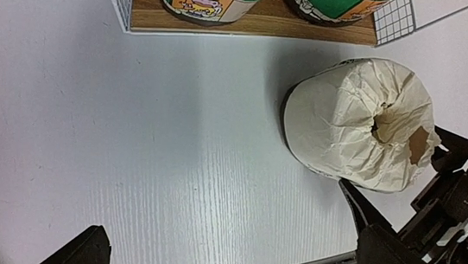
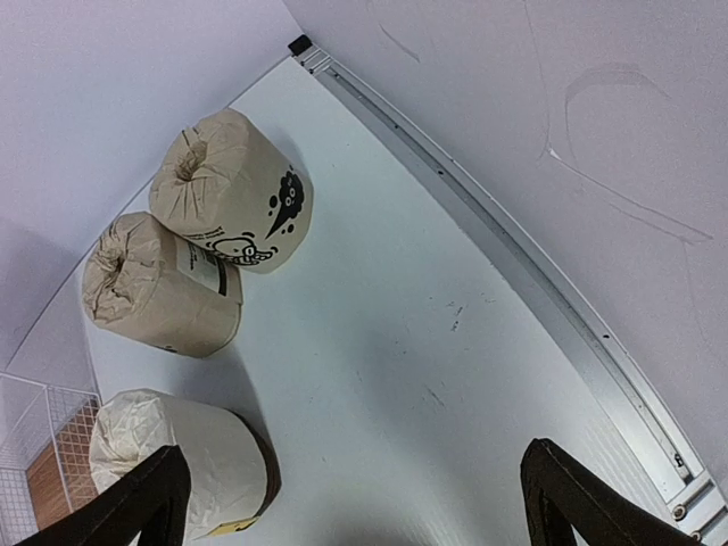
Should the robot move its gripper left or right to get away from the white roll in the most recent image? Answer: Right
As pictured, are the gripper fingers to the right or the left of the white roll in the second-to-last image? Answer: Left
